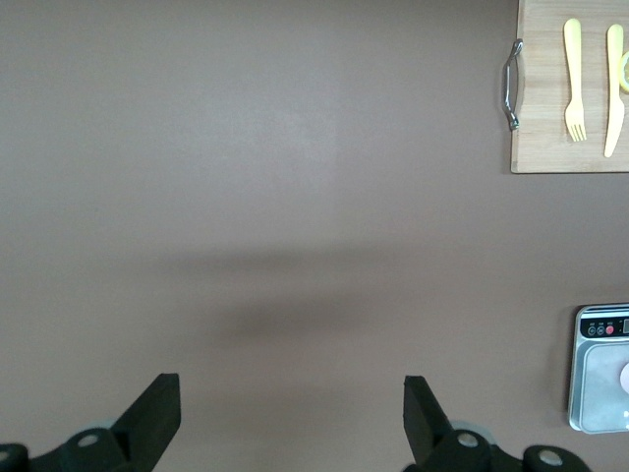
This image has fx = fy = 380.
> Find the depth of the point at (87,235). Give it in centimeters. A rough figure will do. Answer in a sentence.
The point at (87,235) lies at roughly 49 centimeters from the camera.
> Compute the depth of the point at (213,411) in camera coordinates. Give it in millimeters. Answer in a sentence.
The distance from the camera to the point at (213,411) is 546 millimeters.
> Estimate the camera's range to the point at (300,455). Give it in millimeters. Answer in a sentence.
The range from the camera to the point at (300,455) is 570 millimeters.
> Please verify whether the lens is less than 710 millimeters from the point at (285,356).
Yep
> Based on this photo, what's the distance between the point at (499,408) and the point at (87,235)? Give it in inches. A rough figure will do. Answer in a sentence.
The estimated distance from the point at (87,235) to the point at (499,408) is 26 inches.
